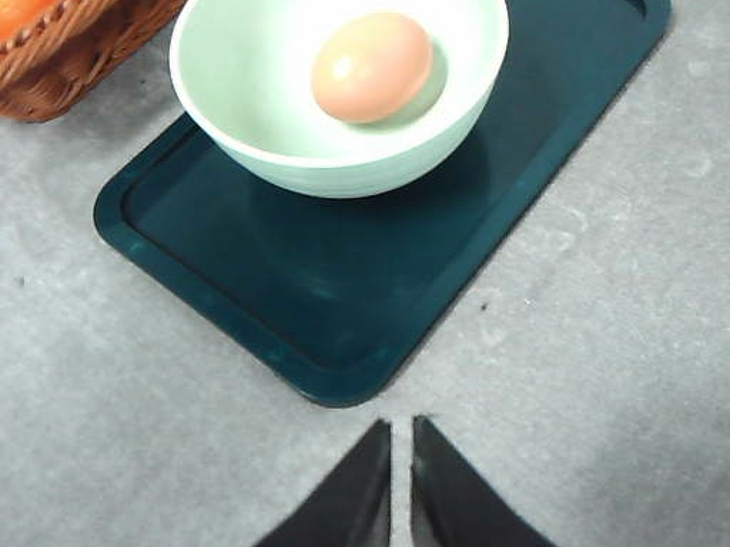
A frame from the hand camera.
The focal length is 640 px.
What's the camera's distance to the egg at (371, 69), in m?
0.274

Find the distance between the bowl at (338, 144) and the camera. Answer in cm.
30.1

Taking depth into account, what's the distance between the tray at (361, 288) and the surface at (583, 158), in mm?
119

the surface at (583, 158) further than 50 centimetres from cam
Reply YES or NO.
NO.

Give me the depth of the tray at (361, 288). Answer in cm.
27.3

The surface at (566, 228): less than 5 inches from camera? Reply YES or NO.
NO.

